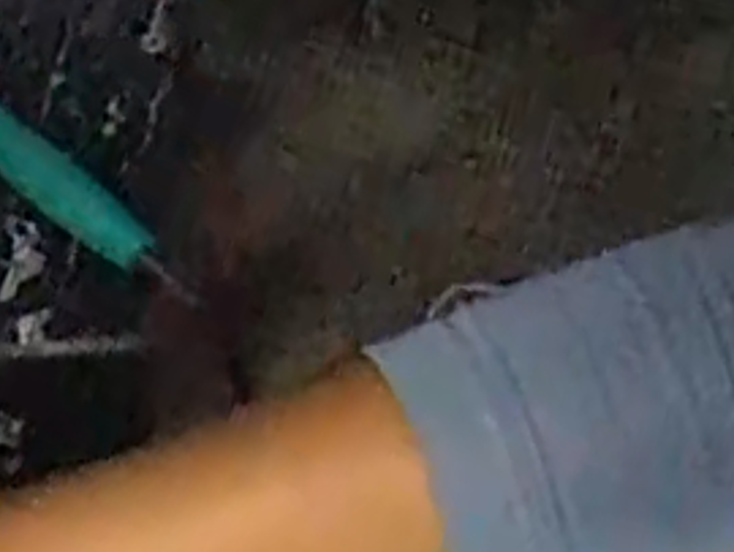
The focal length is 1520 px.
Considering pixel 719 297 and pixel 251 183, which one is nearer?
pixel 719 297

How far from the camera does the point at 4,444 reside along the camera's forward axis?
1.984 ft

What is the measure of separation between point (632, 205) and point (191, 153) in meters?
0.209

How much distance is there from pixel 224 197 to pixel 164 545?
0.395 metres

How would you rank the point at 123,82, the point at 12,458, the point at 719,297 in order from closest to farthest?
the point at 719,297 < the point at 12,458 < the point at 123,82

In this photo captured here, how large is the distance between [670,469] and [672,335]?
0.035 meters

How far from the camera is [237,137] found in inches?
28.01

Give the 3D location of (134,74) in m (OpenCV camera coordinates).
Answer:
(-0.109, -0.095, 0.715)

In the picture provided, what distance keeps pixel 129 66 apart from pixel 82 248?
0.372 ft

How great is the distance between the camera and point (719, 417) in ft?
1.196

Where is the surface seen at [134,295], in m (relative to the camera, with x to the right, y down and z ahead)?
(-0.097, 0.008, 0.642)

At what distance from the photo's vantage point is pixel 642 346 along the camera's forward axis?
365 mm

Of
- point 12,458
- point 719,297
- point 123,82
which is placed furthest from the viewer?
point 123,82

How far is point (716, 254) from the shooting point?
36.1 cm

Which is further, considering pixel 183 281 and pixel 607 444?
pixel 183 281

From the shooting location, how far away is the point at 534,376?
0.374 meters

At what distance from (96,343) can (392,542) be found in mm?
285

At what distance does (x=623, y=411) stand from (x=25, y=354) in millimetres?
325

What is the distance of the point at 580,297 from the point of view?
0.370 meters

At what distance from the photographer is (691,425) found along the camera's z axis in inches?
14.47

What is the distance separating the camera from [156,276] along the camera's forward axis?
0.648m

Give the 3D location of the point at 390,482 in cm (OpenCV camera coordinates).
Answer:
(0.6, 4.9, 36.9)

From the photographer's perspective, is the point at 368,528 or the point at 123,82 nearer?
the point at 368,528
